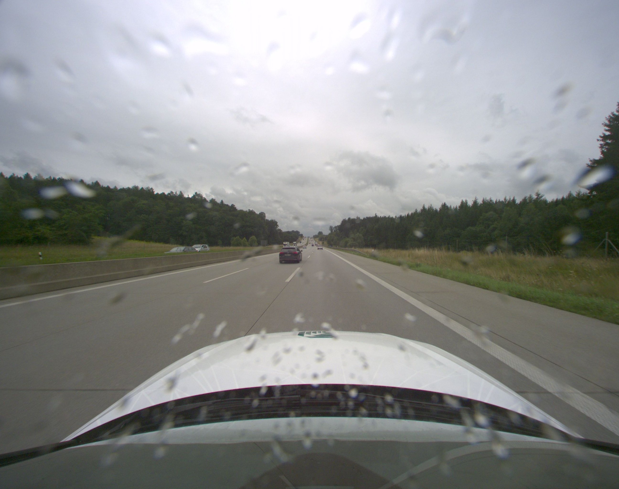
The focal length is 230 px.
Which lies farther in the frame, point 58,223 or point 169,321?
point 58,223

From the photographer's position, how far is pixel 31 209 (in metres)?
33.3

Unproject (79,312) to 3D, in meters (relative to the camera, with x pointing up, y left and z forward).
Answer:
(-1.63, 5.57, 5.50)

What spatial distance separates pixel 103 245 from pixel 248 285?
5485cm

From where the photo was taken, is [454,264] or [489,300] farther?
[454,264]

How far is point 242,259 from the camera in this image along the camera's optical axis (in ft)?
86.7

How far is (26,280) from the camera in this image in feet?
25.7

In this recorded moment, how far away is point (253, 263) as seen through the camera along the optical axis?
809 inches

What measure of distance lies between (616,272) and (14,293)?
66.4 ft

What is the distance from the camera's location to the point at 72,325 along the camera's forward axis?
4566 millimetres

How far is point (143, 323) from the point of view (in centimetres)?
464

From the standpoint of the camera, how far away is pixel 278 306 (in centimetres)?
578

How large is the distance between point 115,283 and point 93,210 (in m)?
46.0

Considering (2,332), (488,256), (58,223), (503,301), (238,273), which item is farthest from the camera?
(58,223)

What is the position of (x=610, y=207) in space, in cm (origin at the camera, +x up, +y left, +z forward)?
(480, -4049, 3157)

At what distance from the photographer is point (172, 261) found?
15.6 metres

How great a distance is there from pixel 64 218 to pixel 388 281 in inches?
2241

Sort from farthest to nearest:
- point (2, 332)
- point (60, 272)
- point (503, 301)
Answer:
1. point (60, 272)
2. point (503, 301)
3. point (2, 332)

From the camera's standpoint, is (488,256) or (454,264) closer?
(488,256)

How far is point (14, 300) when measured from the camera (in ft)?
22.6

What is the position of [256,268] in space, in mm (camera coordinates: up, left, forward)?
(-1682, 3863, 15583)

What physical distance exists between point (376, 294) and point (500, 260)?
11.5 meters

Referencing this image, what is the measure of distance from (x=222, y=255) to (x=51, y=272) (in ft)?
49.0
